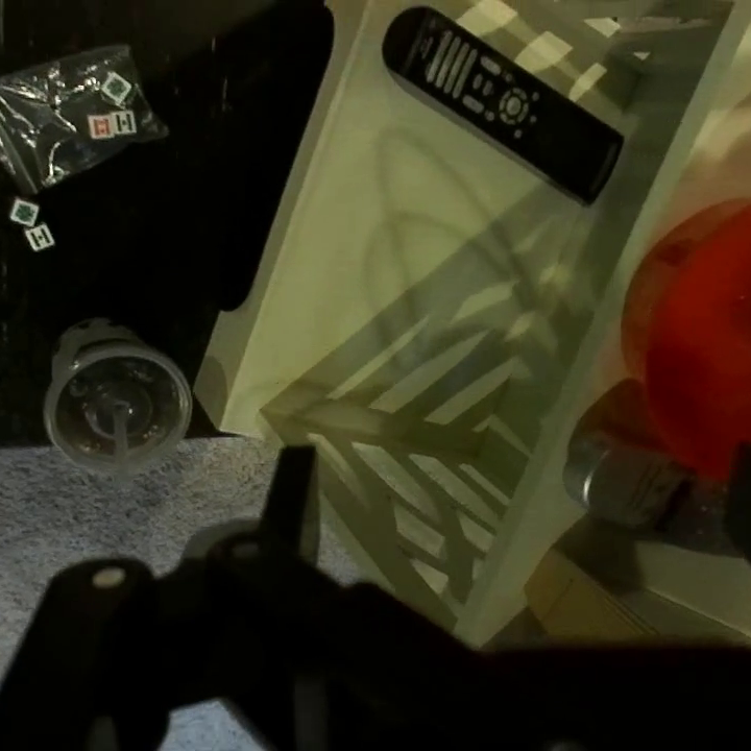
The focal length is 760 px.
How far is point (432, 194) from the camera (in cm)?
61.1
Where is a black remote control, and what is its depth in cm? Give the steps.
Location: (455, 69)
Endpoints: (480, 130), (522, 69)
Size in pixels = sqrt((522 - 480)**2 + (130 - 69)**2) = 74 px
Physical size ~ 5.5 cm
Distance = focal length * physical size / size in pixels = 760 * 5.5 / 74 = 56.5 cm
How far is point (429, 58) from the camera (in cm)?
53.8
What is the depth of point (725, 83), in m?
0.305
